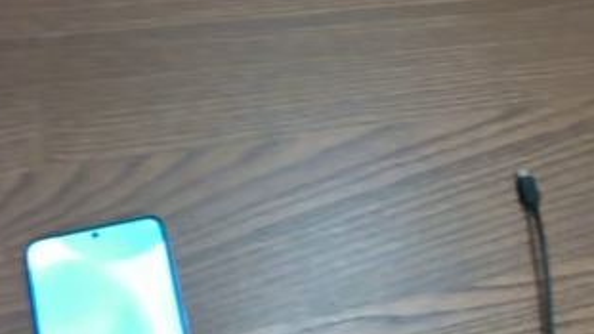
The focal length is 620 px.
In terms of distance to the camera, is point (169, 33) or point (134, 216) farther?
point (169, 33)

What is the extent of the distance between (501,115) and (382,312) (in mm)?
173

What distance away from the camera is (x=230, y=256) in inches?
15.31

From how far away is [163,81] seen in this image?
1.400ft

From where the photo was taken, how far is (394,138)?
0.43m

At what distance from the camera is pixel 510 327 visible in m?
0.39

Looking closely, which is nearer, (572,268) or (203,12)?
(572,268)

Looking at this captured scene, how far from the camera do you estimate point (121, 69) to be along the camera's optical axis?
1.399 ft

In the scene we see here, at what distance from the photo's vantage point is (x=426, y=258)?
1.313 ft

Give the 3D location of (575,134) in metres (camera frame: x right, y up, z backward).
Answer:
(0.212, 0.025, -0.447)

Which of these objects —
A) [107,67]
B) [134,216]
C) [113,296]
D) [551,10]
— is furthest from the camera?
[551,10]

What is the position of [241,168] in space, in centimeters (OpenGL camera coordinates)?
(-3.4, -0.2, -41.0)

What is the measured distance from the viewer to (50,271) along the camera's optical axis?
367mm

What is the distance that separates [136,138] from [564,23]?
339mm

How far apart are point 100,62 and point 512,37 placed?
29.9 centimetres

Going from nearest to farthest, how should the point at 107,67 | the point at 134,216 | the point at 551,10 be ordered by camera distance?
the point at 134,216 → the point at 107,67 → the point at 551,10

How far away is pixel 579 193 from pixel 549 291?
80 millimetres

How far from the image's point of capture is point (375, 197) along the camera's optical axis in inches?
16.22

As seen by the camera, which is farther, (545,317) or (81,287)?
(545,317)

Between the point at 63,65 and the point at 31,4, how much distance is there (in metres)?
0.05

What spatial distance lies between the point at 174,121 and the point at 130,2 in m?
0.09

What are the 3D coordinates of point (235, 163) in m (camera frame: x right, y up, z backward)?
(-0.037, 0.002, -0.411)

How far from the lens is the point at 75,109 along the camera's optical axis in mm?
413
